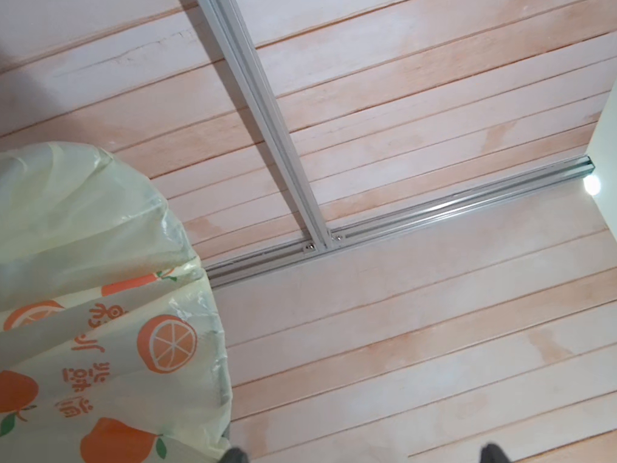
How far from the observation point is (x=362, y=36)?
510 millimetres

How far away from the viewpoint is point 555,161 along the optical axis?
0.78 metres

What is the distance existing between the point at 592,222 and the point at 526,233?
13.6 cm

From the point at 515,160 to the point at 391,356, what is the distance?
0.43 metres

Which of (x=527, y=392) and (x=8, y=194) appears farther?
(x=527, y=392)

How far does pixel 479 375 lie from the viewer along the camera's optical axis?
691mm

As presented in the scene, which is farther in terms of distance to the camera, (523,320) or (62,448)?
(523,320)

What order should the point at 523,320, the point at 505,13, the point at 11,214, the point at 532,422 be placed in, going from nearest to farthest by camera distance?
1. the point at 11,214
2. the point at 505,13
3. the point at 532,422
4. the point at 523,320

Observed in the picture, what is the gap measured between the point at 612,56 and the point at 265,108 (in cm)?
55.3

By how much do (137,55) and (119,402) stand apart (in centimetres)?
33.9

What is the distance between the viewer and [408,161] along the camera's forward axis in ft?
2.33

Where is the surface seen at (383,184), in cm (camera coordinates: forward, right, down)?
(75.0, 14.4, -8.0)

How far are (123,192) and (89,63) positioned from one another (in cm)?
22.7

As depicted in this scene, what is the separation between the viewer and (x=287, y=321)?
32.13 inches

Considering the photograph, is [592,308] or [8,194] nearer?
[8,194]

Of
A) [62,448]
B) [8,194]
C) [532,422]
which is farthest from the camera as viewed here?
[532,422]

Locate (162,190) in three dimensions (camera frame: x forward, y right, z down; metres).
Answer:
(0.665, -0.216, -0.058)

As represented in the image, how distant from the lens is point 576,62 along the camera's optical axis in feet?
1.92

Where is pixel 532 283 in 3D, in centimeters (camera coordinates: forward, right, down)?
(73.0, 43.4, 9.5)

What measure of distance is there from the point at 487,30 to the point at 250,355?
2.150ft

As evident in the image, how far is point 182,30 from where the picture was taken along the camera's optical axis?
47.2 centimetres

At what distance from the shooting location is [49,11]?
436 millimetres

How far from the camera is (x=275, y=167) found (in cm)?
67.1
